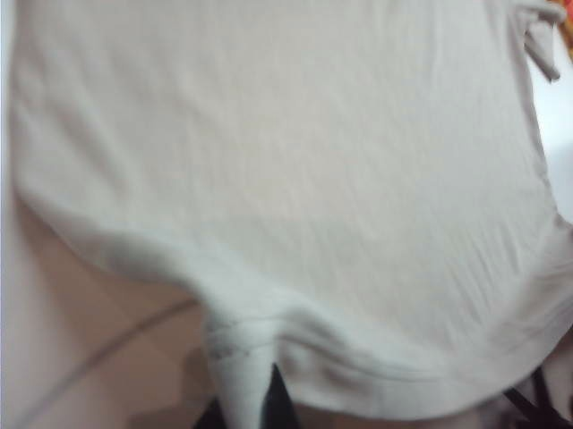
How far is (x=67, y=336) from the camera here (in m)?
0.15

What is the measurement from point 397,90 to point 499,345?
21.0 centimetres

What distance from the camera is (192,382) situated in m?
0.17

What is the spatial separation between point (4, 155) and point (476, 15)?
0.46 meters

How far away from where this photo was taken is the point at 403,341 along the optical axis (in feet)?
0.79

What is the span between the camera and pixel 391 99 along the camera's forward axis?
30.5cm

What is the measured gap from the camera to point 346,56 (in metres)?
0.28

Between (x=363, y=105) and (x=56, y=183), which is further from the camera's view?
(x=363, y=105)

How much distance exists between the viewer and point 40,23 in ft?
0.53

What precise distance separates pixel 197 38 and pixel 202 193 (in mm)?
80

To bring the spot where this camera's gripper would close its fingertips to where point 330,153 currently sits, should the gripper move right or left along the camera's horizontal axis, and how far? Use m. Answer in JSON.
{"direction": "right", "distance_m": 0.032}

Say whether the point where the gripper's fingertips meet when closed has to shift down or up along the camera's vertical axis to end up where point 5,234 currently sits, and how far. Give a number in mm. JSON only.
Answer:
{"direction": "up", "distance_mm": 31}

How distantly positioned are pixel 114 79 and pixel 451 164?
266 mm

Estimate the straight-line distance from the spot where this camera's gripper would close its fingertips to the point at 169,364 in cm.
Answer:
8.6

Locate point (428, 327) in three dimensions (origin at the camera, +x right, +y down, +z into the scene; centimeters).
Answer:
(8.8, 7.3, 26.6)

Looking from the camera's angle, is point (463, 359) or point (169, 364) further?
point (463, 359)

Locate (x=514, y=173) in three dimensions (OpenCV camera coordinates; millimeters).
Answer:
(222, -42, 412)

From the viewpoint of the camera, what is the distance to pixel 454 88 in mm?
372

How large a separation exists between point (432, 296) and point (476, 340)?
55 millimetres

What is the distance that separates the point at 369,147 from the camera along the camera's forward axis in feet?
0.91

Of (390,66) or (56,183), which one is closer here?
(56,183)

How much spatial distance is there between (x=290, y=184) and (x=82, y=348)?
0.414ft

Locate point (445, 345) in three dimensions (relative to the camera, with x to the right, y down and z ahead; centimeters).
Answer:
(10.0, 8.6, 27.0)

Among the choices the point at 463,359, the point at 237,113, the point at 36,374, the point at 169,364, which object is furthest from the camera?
the point at 463,359

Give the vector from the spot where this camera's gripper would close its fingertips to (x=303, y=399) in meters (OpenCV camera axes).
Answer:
(0.014, 0.046, 0.091)

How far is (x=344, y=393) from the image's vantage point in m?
0.20

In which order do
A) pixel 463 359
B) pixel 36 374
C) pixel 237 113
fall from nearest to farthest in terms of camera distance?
pixel 36 374
pixel 237 113
pixel 463 359
